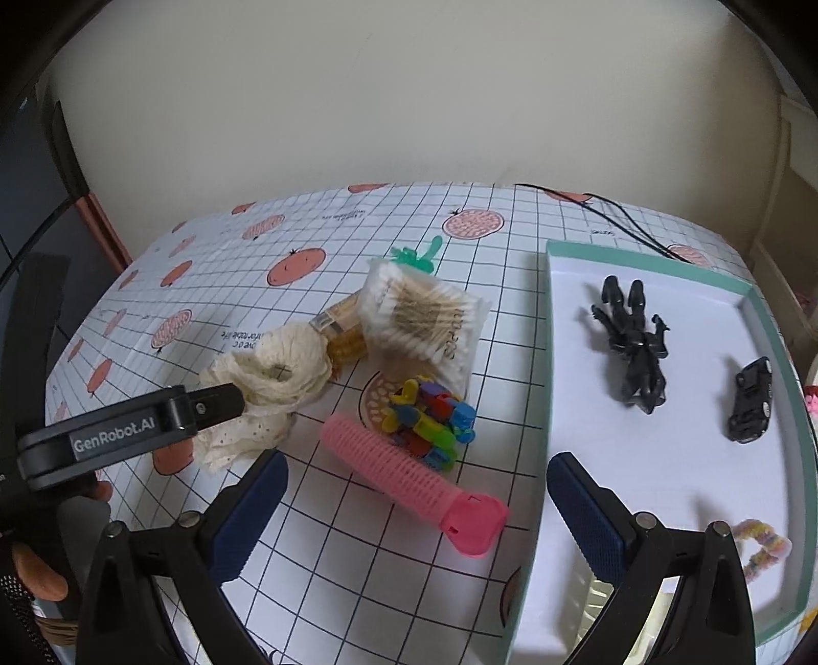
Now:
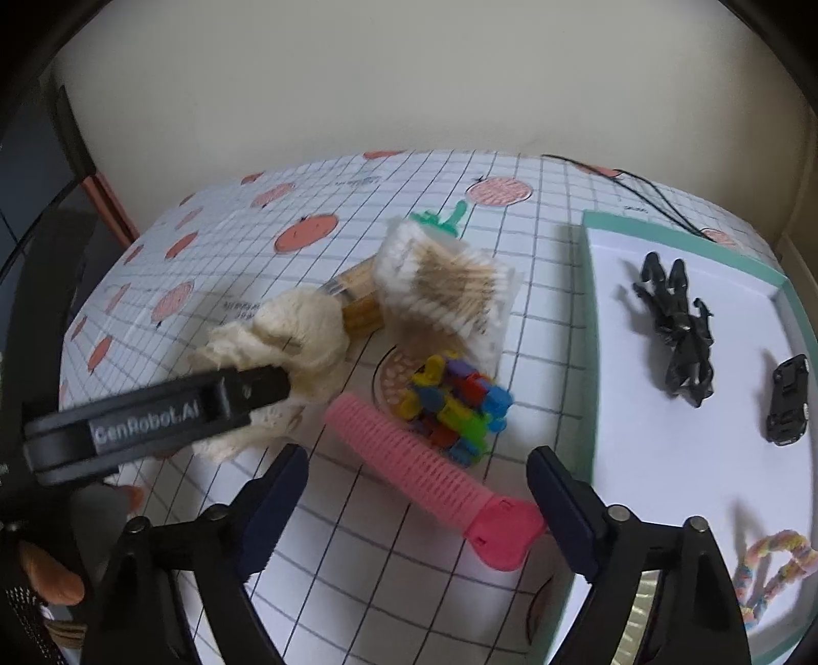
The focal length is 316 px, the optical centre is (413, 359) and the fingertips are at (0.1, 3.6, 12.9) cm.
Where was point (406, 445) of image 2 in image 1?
[388, 454]
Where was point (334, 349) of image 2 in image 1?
[319, 375]
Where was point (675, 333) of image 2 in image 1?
[629, 349]
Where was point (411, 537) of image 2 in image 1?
[396, 534]
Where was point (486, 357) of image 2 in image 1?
[456, 379]
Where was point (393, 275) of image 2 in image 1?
[375, 310]
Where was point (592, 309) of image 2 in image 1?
[549, 334]
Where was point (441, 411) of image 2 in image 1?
[416, 424]
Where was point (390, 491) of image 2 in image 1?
[378, 495]
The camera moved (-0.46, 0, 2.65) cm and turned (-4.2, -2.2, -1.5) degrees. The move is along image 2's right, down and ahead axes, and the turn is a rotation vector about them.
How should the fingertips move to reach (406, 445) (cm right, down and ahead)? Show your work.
Match in image 1: (388, 454)
Lens distortion: small
Without the rotation = (388, 454) rotated by (4.2, 2.2, 1.5) degrees = (398, 429)
Shift in y = 429 - 445 = -16 px
Pixels from centre = 429 - 359 = 70 px
Depth = (focal length · move down - pixels from centre · move ahead) / shift = (316 · 0 - 70 · 2.65) / (-16) = (0 - 185.5) / (-16) = -185.5 / (-16) = 11.6 cm
Right of the camera = (x - centre x) · depth / focal length = (406 - 413) · 11.6 / 316 = -0.3 cm
Down from the camera = (y - centre y) · depth / focal length = (445 - 359) · 11.6 / 316 = 3.2 cm
Offset = (right, down, depth) - fingertips = (-0.3, 3.2, 11.6) - (0.1, 3.6, 12.9) = (-0.4, -0.4, -1.3) cm
Would closing now pinch that exact spot? yes
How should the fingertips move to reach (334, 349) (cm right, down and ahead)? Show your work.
Match in image 1: (319, 375)
Lens distortion: small
Without the rotation = (319, 375) rotated by (4.2, 2.2, 1.5) degrees = (332, 349)
Shift in x = 332 - 334 = -2 px, too small to triangulate
Depth by eye ≈ 16.2 cm
Right of the camera ≈ -4.2 cm
Down from the camera ≈ -0.5 cm
Offset = (right, down, depth) - fingertips = (-4.2, -0.5, 16.2) - (0.1, 3.6, 12.9) = (-4.3, -4.1, 3.3) cm
Would closing now pinch that exact spot? no
